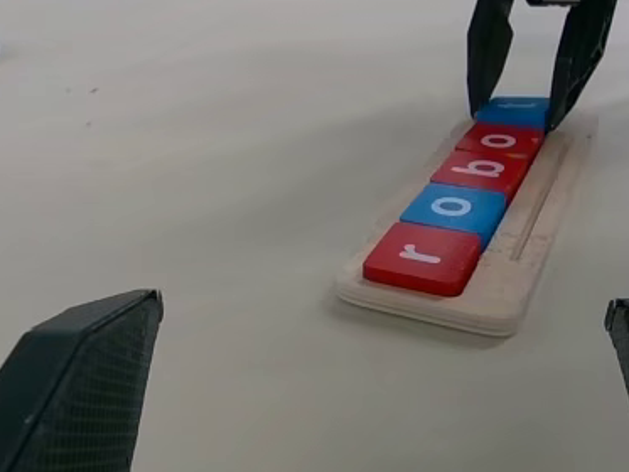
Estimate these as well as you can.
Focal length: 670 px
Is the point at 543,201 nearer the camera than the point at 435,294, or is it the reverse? The point at 435,294 is closest.
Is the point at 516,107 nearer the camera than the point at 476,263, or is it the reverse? The point at 476,263 is closest.
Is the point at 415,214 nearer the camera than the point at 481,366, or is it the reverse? The point at 481,366 is closest.
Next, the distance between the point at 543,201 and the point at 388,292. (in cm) About 7.8 cm, straight-line.
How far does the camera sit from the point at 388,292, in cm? 19.4 cm from the camera.
